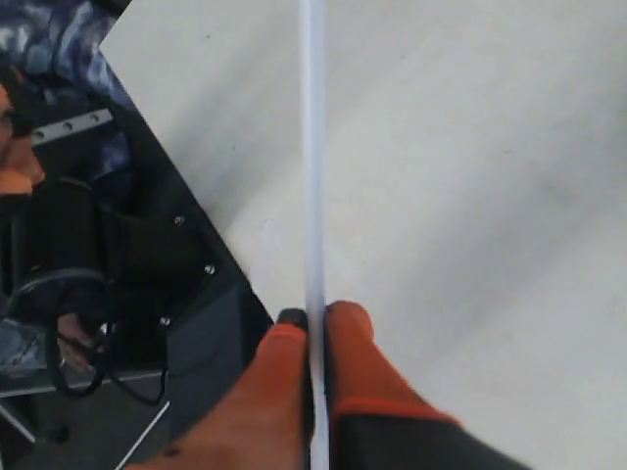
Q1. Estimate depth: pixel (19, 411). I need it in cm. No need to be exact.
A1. 188

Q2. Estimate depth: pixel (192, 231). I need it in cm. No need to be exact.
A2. 48

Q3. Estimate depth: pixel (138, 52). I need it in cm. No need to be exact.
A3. 67

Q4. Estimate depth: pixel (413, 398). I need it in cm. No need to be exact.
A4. 8

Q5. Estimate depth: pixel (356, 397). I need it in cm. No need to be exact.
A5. 8

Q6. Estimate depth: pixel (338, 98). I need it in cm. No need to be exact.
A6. 44

